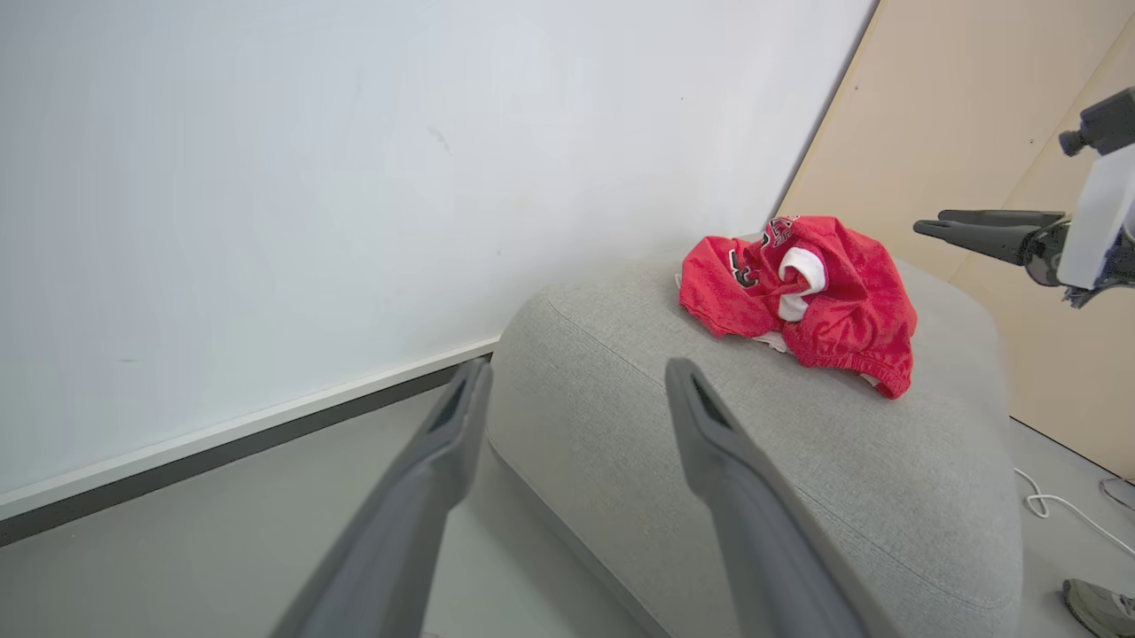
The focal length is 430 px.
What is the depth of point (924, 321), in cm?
62.1
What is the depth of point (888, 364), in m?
0.41
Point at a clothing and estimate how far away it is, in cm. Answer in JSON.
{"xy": [797, 283], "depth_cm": 42.9}
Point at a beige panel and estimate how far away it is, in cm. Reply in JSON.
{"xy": [975, 89], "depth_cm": 111.2}
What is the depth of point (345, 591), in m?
0.06
